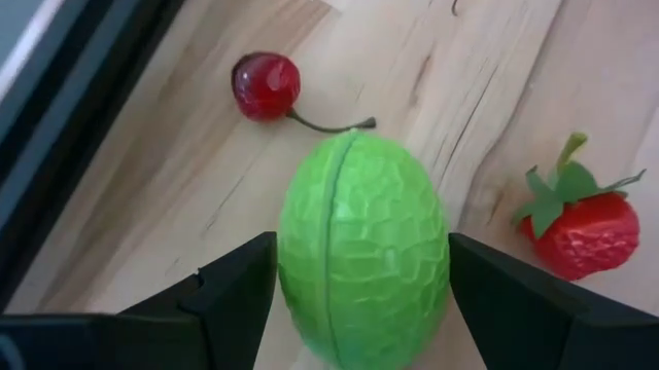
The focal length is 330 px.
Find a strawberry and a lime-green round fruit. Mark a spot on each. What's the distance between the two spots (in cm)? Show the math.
Strawberry: at (579, 222), depth ≈ 11.3 cm
Lime-green round fruit: at (359, 261), depth ≈ 8.2 cm
Gap in the image plane ≈ 7.8 cm
Depth gap = 11.3 - 8.2 = 3.1 cm
Distance = √(gap in the image plane² + depth gap²) = √(7.8² + 3.1²) = 8.4 cm
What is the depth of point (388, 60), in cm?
14.0
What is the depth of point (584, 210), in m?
0.114
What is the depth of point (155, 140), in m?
0.132
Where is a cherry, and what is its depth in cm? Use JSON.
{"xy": [266, 84], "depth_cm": 11.8}
